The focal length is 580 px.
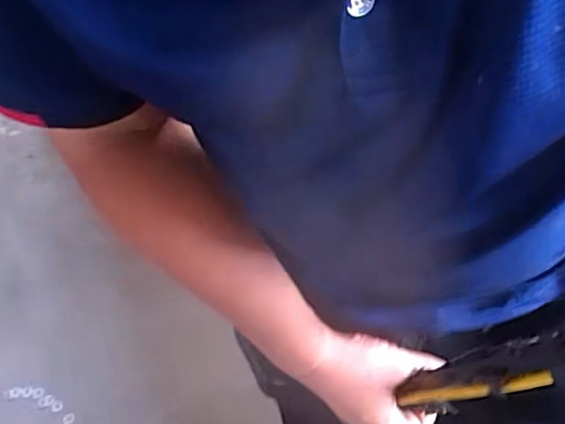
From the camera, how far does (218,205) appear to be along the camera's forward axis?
0.442 metres

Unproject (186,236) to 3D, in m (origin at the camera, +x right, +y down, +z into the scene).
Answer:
(-0.070, 0.019, 0.436)

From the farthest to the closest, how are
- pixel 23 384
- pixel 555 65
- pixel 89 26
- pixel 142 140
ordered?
1. pixel 23 384
2. pixel 142 140
3. pixel 89 26
4. pixel 555 65

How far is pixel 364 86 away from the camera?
0.785 feet

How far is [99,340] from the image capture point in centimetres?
146.3

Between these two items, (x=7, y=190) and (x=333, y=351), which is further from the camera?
(x=7, y=190)

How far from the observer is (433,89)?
0.227 m

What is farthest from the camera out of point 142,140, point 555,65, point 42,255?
point 42,255

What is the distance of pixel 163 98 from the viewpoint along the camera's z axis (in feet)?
0.955

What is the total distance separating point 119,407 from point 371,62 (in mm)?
1275

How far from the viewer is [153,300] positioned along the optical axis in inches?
59.77

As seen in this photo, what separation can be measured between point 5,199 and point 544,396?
1.619 meters

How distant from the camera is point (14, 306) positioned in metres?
1.518

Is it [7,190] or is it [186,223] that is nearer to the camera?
[186,223]

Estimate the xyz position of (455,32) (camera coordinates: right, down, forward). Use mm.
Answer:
(62, -63, 210)

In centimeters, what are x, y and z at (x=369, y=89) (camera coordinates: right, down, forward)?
(3.6, -4.9, 23.9)

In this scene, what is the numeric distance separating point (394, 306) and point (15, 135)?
1682 mm

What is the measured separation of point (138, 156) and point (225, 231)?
0.265 feet

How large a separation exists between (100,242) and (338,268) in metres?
1.346

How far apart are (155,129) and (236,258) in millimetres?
109

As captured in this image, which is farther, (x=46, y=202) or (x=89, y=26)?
(x=46, y=202)

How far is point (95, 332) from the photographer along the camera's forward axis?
147.9 cm

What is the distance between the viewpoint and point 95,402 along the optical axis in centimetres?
134.4
